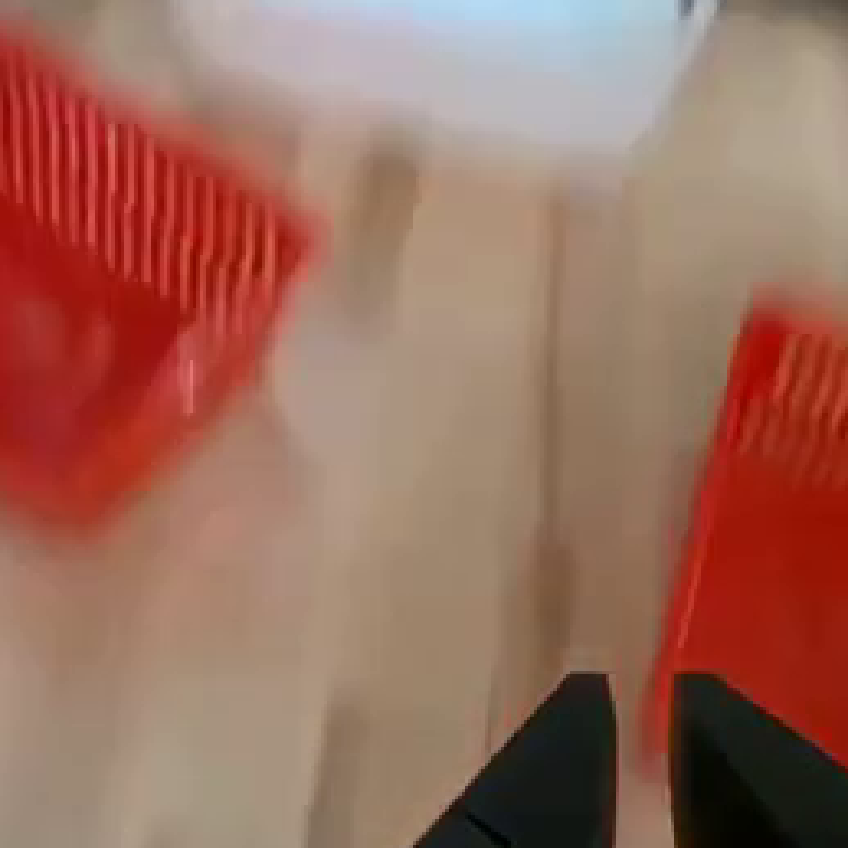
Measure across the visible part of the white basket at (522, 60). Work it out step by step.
True span ≈ 17.0 cm
Edges: (204, 65), (682, 65)
Apparent span = 682 - 204 = 478 px
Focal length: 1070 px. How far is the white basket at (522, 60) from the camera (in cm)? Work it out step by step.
Depth = focal length × true span / apparent span = 1070 × 17.0 / 478 = 38.1 cm
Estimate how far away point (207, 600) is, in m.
0.283
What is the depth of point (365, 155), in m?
0.377
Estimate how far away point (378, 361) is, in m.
0.335
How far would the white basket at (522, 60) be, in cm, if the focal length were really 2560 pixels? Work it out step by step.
Depth = focal length × true span / apparent span = 2560 × 17.0 / 478 = 91.0 cm
